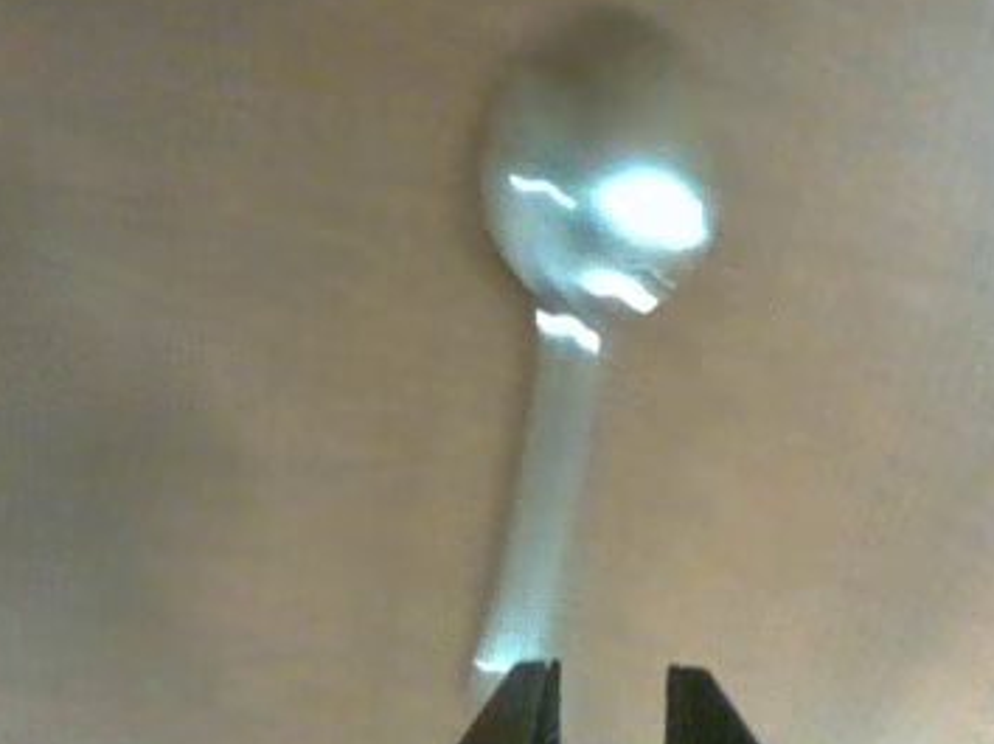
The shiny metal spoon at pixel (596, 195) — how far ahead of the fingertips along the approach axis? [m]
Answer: Roughly 0.140 m.
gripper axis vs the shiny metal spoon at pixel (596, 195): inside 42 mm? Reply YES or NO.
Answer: YES
